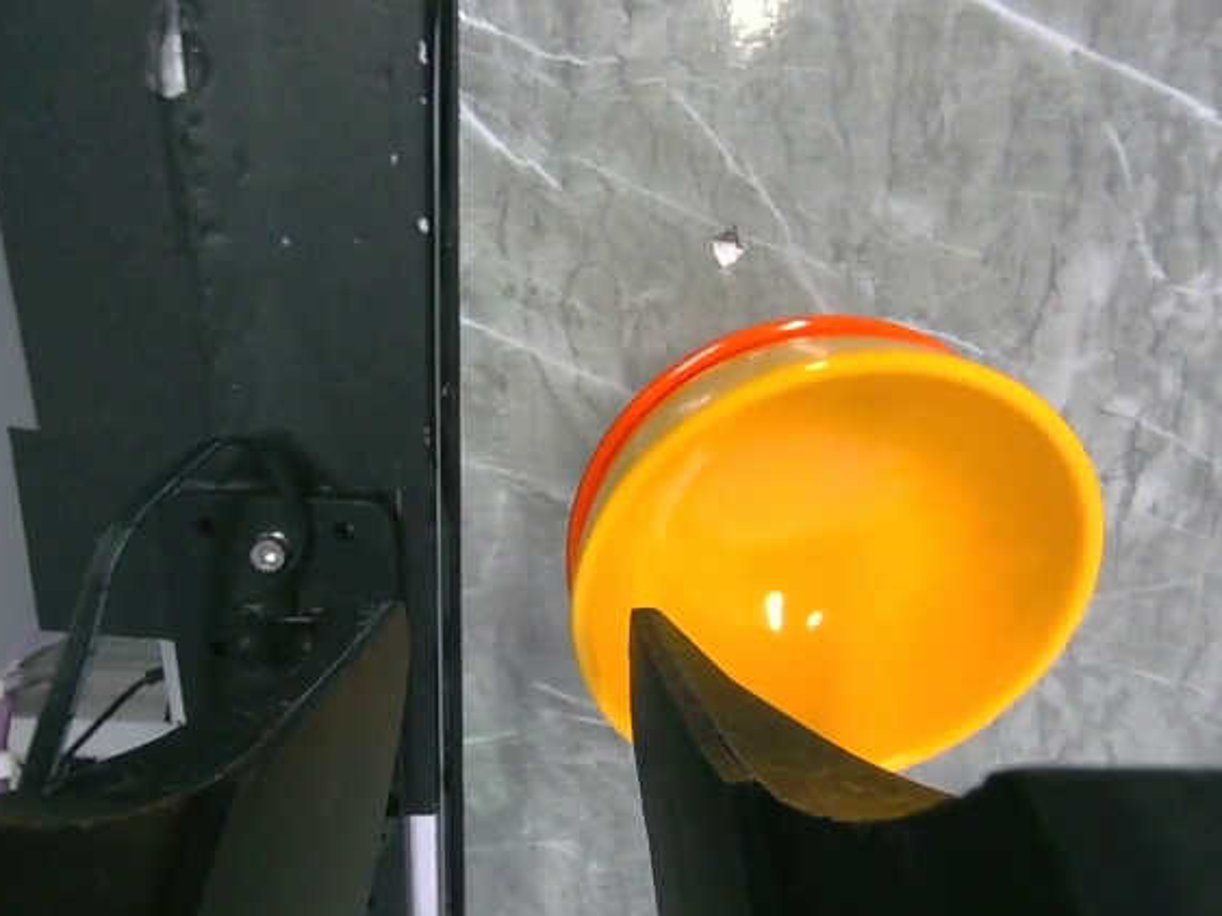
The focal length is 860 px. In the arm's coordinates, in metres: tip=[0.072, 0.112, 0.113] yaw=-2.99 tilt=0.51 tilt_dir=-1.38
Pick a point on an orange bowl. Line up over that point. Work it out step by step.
Orange bowl: pixel (858, 511)
Spot straight below the gripper: (537, 445)
Error right in the image ≈ 0.084 m
Error up in the image ≈ -0.006 m
Image right, in the arm's axes = (cos(yaw), sin(yaw)) = (cos(-2.99), sin(-2.99)) = (-0.989, -0.151)
Image up, in the arm's axes = (-sin(yaw), cos(yaw)) = (0.151, -0.989)
Move = error right * image right + error up * image up = 0.084 * (-0.989, -0.151) + (-0.006) * (0.151, -0.989) = (-0.084, -0.007) m
New position = tip + move = (0.072, 0.112) + (-0.084, -0.007) = (-0.012, 0.105) m
Distance to move = sqrt((-0.084)^2 + (-0.007)^2) = 0.084 m
Lined up to begin with (within 0.02 m)? 0.084 >= 0.02, so no
